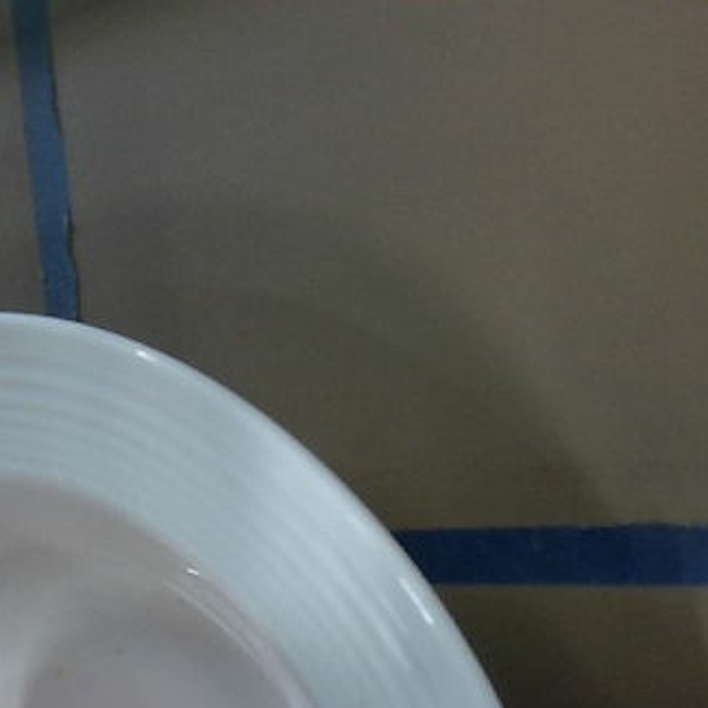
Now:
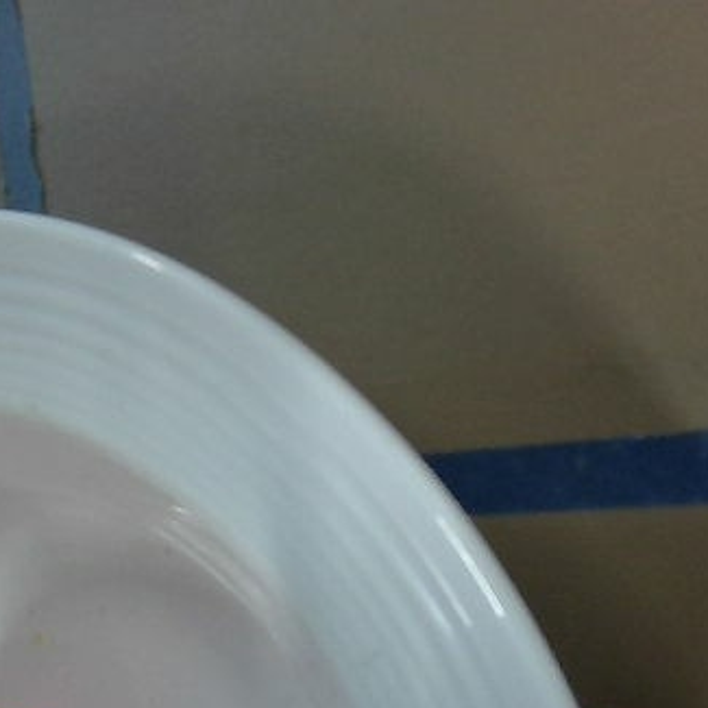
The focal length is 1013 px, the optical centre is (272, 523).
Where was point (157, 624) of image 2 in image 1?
[170, 667]
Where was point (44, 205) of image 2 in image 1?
[78, 295]
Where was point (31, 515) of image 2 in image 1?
[60, 568]
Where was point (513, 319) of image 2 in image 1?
[481, 421]
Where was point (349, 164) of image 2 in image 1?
[345, 282]
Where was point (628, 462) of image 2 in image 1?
[575, 547]
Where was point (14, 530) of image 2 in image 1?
[44, 580]
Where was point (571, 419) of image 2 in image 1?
[529, 508]
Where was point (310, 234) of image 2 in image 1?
[311, 338]
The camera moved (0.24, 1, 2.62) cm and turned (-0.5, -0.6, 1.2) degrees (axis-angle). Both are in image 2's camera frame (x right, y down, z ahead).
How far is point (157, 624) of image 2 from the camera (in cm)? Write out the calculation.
Match in image 1: (170, 667)
Lens distortion: small
Without the rotation = (170, 667) rotated by (0.5, 0.6, -1.2) degrees = (184, 660)
Shift in y = 660 - 624 = 36 px
Pixels from centre = 660 - 523 = 137 px
Depth = (focal length * move down - pixels from centre * move ahead) / shift = (1013 * 1 - 137 * 2.62) / 36 = (1013 - 358.94) / 36 = 654.06 / 36 = 18.2 cm
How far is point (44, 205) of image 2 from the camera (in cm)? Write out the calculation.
Match in image 1: (78, 295)
Lens distortion: small
Without the rotation = (78, 295) rotated by (0.5, 0.6, -1.2) degrees = (84, 290)
Shift in y = 290 - 205 = 85 px
Pixels from centre = 290 - 523 = -233 px
Depth = (focal length * move down - pixels from centre * move ahead) / shift = (1013 * 1 - (-233) * 2.62) / 85 = (1013 - (-610.46)) / 85 = 1623.46 / 85 = 19.1 cm
